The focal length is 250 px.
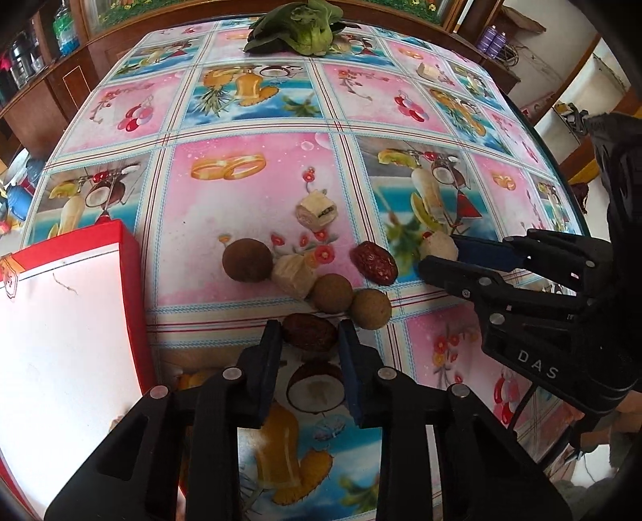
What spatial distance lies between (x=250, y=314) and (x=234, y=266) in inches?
1.10

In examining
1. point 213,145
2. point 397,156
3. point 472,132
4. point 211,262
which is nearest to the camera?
point 211,262

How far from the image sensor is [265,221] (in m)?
0.147

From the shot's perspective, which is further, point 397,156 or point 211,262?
point 397,156

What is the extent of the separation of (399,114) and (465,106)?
175mm

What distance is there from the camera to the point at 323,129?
0.182 meters

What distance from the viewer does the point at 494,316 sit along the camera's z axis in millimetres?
79

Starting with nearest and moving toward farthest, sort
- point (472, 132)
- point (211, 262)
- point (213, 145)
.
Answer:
point (211, 262), point (213, 145), point (472, 132)

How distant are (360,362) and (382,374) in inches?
0.44

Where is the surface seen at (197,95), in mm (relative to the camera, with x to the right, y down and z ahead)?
(-109, -165, 183)

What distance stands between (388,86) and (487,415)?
319mm

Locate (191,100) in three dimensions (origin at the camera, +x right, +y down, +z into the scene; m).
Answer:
(-0.113, -0.156, 0.180)

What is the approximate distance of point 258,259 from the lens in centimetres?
12.0

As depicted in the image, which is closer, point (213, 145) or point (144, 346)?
point (144, 346)

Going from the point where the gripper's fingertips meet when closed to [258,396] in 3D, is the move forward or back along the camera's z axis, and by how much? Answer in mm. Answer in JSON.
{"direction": "back", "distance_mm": 62}

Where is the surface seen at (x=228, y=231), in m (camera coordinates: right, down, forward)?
(-0.048, -0.019, 0.142)

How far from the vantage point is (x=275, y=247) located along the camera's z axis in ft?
0.468

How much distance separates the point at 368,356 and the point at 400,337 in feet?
0.187

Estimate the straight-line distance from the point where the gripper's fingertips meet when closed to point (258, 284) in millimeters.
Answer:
36

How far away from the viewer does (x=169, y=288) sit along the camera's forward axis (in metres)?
0.125

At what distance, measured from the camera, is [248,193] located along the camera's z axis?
5.99 inches

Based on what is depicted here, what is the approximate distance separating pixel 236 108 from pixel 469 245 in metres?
0.215

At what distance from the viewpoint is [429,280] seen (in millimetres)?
136

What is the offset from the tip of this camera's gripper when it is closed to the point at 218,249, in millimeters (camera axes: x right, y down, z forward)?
(-52, -42, 7)

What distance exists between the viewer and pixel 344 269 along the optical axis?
0.472 ft

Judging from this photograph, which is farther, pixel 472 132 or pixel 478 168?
pixel 472 132

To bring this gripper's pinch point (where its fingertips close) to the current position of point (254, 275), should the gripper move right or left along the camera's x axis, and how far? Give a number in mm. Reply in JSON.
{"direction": "left", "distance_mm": 26}
